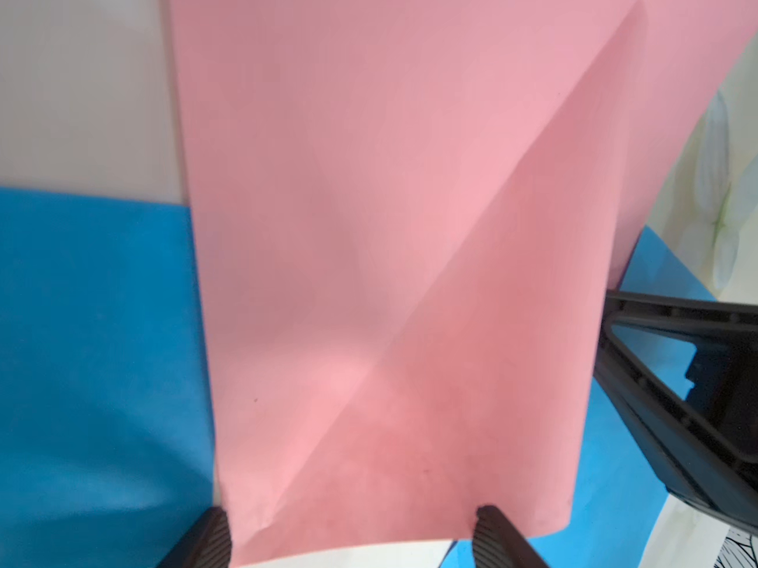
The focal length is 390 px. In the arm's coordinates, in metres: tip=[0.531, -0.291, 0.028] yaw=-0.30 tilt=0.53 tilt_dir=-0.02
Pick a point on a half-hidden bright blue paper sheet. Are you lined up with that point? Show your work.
Half-hidden bright blue paper sheet: pixel (12, 417)
Going straight down, the gripper lands at: (338, 500)
Gap right in the image: about -0.059 m
Gap up in the image: about 0.040 m
Image right, in the arm's axes = (cos(yaw), sin(yaw)) = (cos(-0.30), sin(-0.30)) = (0.955, -0.296)
Image up, in the arm's axes = (-sin(yaw), cos(yaw)) = (0.296, 0.955)
Move = gap right * image right + gap up * image up = -0.059 * (0.955, -0.296) + 0.040 * (0.296, 0.955) = (-0.045, 0.056) m
Goal = tip + move = (0.531, -0.291) + (-0.045, 0.056) = (0.486, -0.235) m
Length of the move = sqrt((-0.045)^2 + 0.056^2) = 0.072 m
Lined up (within 0.02 m)? 0.072 >= 0.02, so no
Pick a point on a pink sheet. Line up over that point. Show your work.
Pink sheet: pixel (435, 129)
Going straight down, the gripper lands at: (338, 500)
Gap right in the image: about 0.023 m
Gap up in the image: about 0.085 m
Image right, in the arm's axes = (cos(yaw), sin(yaw)) = (cos(-0.30), sin(-0.30)) = (0.955, -0.296)
Image up, in the arm's axes = (-sin(yaw), cos(yaw)) = (0.296, 0.955)
Move = gap right * image right + gap up * image up = 0.023 * (0.955, -0.296) + 0.085 * (0.296, 0.955) = (0.047, 0.074) m
Goal = tip + move = (0.531, -0.291) + (0.047, 0.074) = (0.578, -0.217) m
Length of the move = sqrt(0.047^2 + 0.074^2) = 0.088 m
Lined up to begin with (within 0.02 m)? 0.088 >= 0.02, so no
